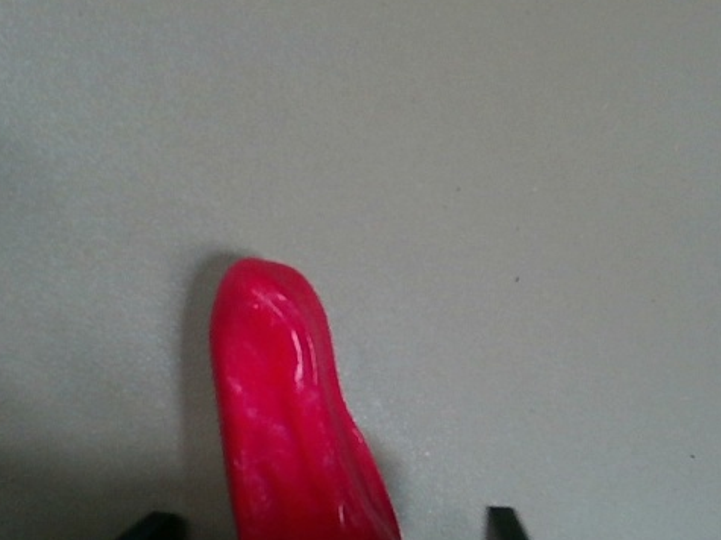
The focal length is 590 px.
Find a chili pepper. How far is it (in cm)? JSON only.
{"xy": [305, 486], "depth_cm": 12.3}
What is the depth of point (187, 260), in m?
0.138
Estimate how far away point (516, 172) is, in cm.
18.2
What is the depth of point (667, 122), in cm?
21.2
